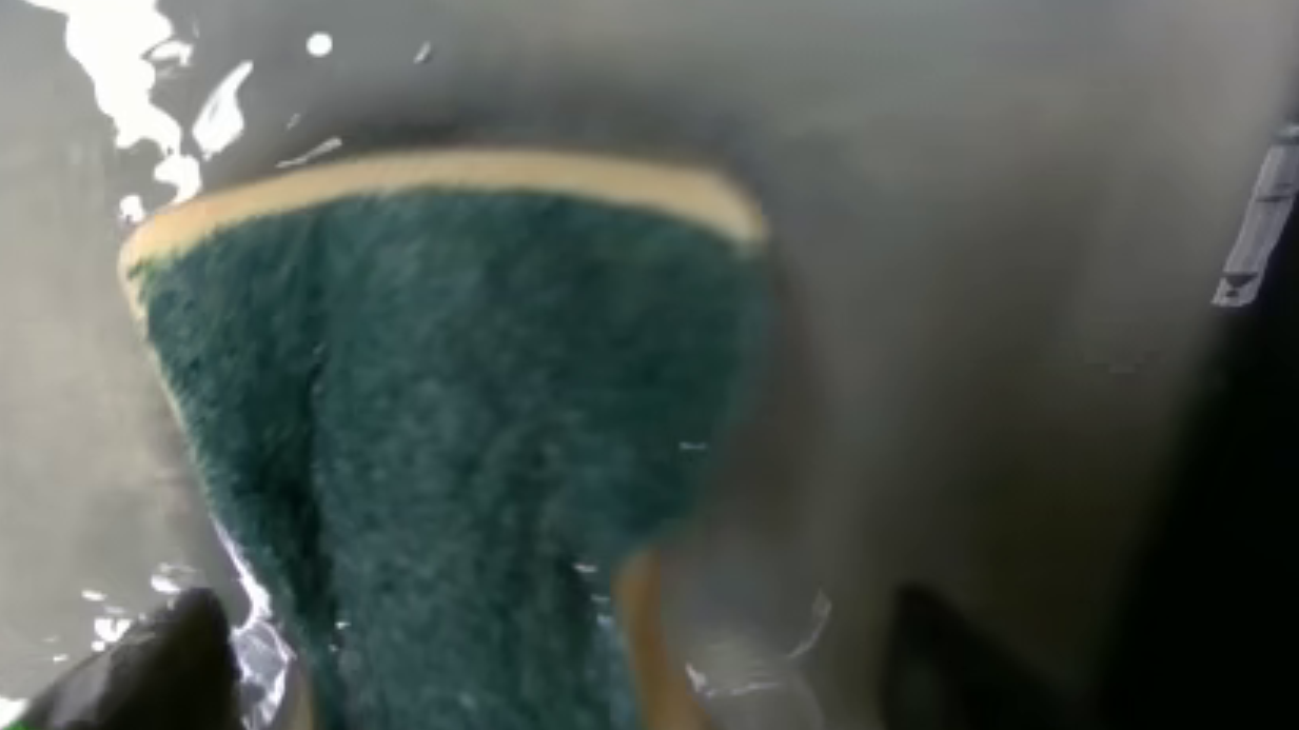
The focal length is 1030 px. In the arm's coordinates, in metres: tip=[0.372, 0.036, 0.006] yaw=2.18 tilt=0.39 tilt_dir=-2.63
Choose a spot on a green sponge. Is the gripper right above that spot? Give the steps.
Green sponge: pixel (466, 437)
Going straight down, the gripper lands at: (551, 643)
Offset right in the picture: about -0.008 m
Offset up in the picture: about 0.020 m
Picture right, in the arm's axes = (cos(yaw), sin(yaw)) = (cos(2.18), sin(2.18)) = (-0.572, 0.820)
Picture up, in the arm's axes = (-sin(yaw), cos(yaw)) = (-0.820, -0.572)
Move = offset right * picture right + offset up * picture up = -0.008 * (-0.572, 0.820) + 0.020 * (-0.820, -0.572) = (-0.012, -0.018) m
Target = tip + move = (0.372, 0.036) + (-0.012, -0.018) = (0.360, 0.018) m
Distance to move = sqrt((-0.012)^2 + (-0.018)^2) = 0.022 m
Lined up (within 0.02 m)? 0.022 >= 0.02, so no
